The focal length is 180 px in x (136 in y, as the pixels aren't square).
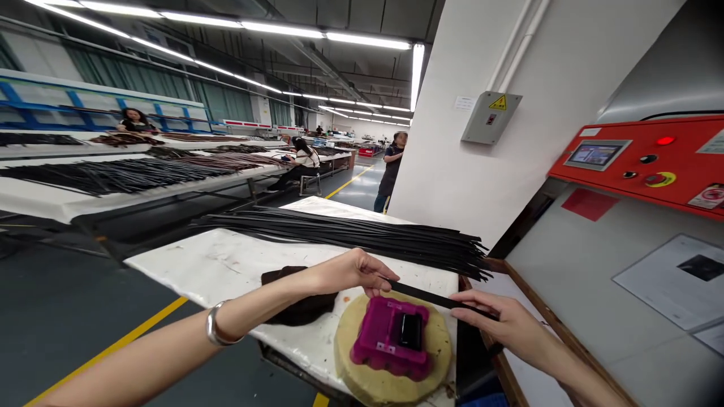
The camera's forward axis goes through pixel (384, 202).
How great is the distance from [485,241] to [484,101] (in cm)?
111.1

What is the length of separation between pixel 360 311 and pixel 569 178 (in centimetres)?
117.1

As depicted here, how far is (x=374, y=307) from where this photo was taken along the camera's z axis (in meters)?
0.314

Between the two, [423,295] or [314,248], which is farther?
[314,248]

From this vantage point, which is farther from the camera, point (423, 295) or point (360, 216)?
point (360, 216)

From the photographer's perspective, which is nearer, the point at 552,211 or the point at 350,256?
the point at 350,256

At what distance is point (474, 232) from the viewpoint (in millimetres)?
1266

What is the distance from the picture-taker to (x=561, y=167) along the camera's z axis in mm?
919

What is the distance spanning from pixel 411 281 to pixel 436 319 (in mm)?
145

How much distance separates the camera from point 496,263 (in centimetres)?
123.7

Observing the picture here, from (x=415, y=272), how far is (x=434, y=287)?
6.7cm

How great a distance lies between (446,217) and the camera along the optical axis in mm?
1224

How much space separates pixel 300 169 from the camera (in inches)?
108.37

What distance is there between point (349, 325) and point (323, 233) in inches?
14.36

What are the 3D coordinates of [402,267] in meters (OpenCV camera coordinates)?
(0.051, 0.249, 0.525)

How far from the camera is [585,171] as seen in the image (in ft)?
2.620

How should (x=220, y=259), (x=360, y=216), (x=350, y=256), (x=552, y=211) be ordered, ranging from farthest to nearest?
1. (x=552, y=211)
2. (x=360, y=216)
3. (x=220, y=259)
4. (x=350, y=256)

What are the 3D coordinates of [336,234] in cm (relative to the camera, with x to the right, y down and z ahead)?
(-16.3, 14.1, 60.5)

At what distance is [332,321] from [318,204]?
1.983 feet

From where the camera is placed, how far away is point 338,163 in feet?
16.873

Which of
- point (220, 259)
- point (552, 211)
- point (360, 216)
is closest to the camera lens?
point (220, 259)

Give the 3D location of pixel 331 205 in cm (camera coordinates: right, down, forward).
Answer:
(-24.9, 1.5, 84.1)

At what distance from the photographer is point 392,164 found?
224.7 centimetres
